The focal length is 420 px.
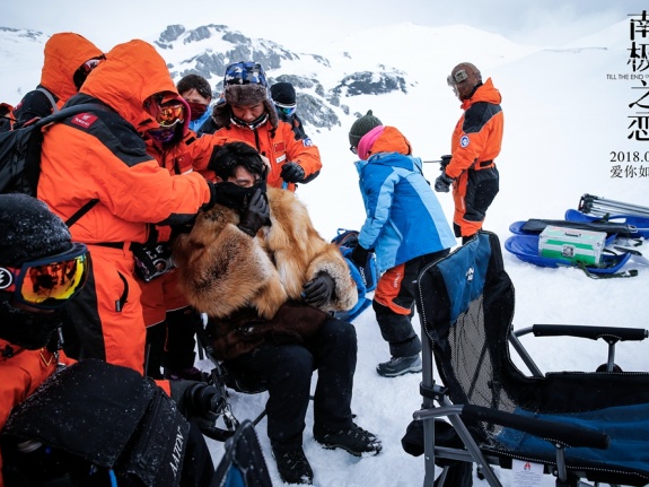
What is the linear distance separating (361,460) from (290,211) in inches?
57.7

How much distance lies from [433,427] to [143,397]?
1113 millimetres

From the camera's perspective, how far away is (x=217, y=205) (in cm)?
230

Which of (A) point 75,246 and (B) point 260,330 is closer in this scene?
(A) point 75,246

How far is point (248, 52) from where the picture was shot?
45.0 metres

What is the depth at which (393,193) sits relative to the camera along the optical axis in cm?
317

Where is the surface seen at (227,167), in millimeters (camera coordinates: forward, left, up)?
(2471, 575, 448)

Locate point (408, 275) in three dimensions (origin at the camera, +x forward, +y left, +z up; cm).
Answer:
(315, -64, -24)

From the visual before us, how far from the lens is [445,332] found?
182 cm

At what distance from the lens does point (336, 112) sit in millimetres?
21072

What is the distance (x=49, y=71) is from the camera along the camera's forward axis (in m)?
2.97

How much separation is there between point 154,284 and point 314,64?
3612 cm

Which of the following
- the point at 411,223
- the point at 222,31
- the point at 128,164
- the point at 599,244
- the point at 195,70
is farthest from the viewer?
the point at 222,31

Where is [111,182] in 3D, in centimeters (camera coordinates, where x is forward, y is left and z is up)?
(180, 92, 26)

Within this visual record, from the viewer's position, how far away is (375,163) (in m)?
3.21

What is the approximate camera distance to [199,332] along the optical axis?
2387 mm

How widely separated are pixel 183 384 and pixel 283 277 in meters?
0.81

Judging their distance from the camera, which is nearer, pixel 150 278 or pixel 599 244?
pixel 150 278

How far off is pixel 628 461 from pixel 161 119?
103 inches

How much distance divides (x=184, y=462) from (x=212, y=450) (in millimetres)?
1091

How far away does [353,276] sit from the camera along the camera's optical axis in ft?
12.2

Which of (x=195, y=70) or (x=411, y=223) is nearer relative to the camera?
(x=411, y=223)

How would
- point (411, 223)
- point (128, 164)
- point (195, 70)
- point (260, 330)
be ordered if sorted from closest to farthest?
point (128, 164) < point (260, 330) < point (411, 223) < point (195, 70)
